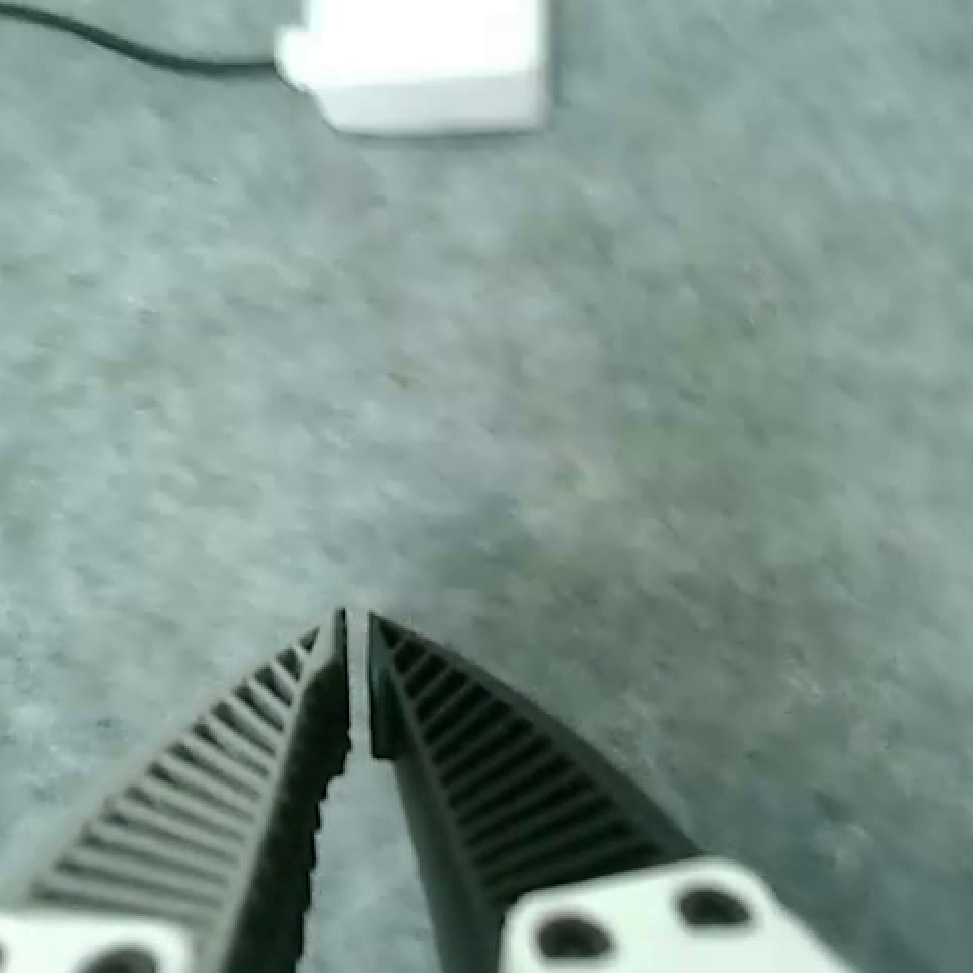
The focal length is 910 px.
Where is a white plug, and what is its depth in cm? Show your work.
Position in the image: (386, 65)
Opposite edges: (278, 67), (548, 67)
Size in pixels = 548 - 278 = 270 px
Real size ~ 6.0 cm
Depth = focal length * real size / size in pixels = 910 * 6.0 / 270 = 20.2 cm
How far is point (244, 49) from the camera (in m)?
0.218
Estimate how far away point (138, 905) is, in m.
0.077
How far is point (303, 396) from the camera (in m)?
0.189
